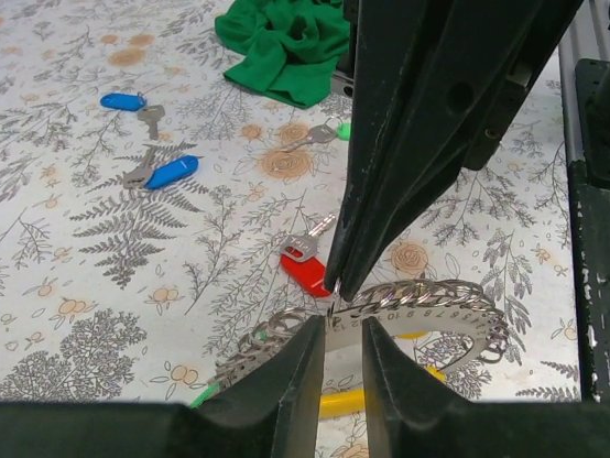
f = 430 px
Operator: Moving sideways, through which edge could the blue-tagged key at pixel <120, 101> leave the frame after the shorter trip: left or right?
Robot: left
Operator: Going to the blue-tagged key at pixel <120, 101> after the red-tagged key at pixel <308, 272>, would the gripper head right or left?
Robot: left
